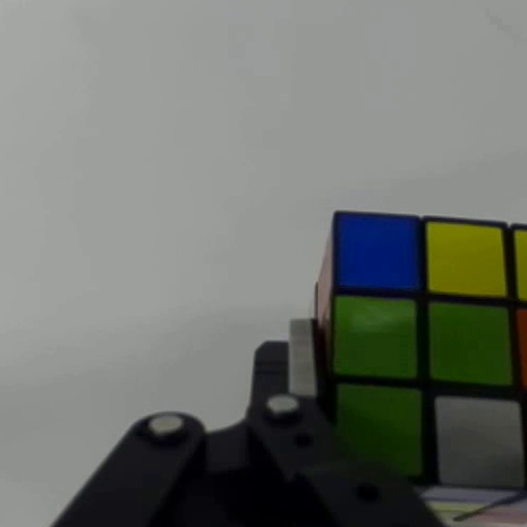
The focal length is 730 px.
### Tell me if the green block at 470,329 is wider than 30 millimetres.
nope

